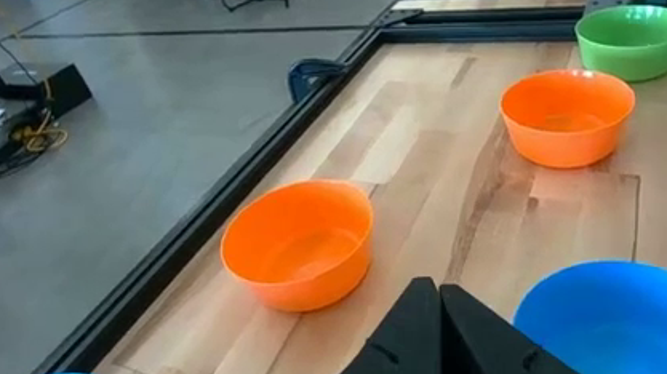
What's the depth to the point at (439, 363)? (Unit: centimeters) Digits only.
6.8

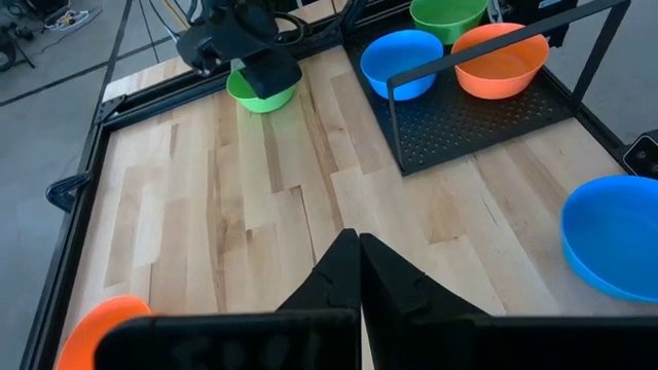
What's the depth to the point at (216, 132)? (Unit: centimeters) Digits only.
58.2

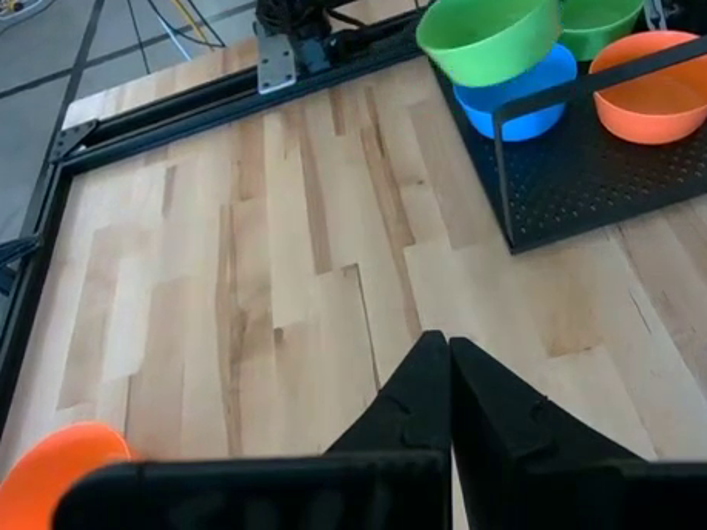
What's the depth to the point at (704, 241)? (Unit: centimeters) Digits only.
37.3

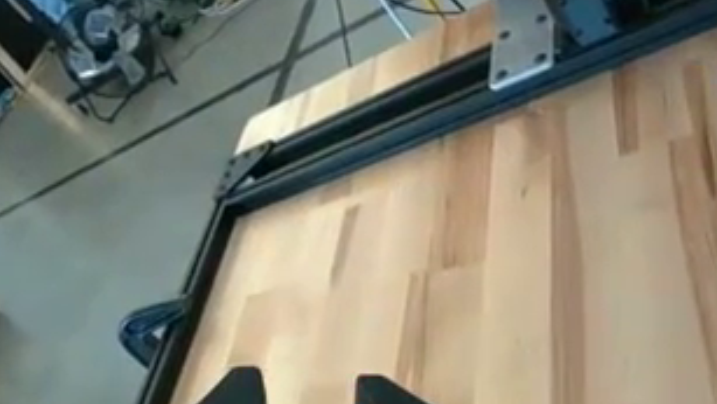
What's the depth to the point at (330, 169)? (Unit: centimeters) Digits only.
69.3

